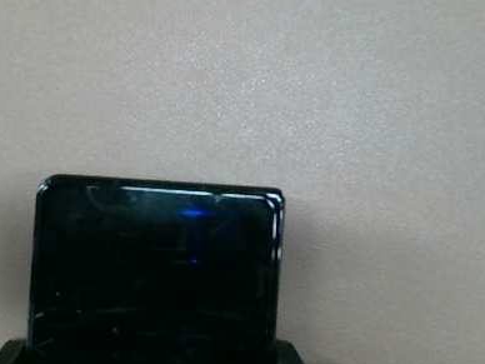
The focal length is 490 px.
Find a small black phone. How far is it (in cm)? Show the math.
Location: (153, 300)
Opposite edges: (28, 321), (274, 336)
Apparent size = √((274 − 28)² + (336 − 321)²) = 246 px
Real size ≈ 6.8 cm
Depth = focal length × real size ÷ apparent size = 490 × 6.8 ÷ 246 = 13.5 cm
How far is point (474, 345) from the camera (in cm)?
14.2
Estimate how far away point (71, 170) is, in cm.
14.9
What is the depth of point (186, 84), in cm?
14.6
